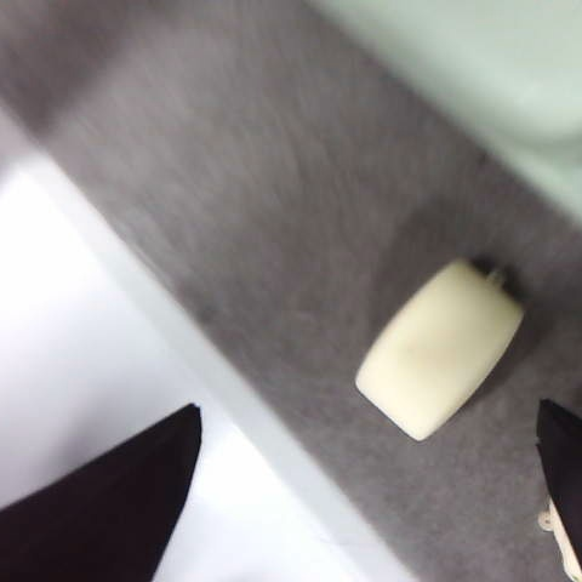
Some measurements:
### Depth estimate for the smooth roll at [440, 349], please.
approx. 176mm

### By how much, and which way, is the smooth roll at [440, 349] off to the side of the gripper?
22mm to the right

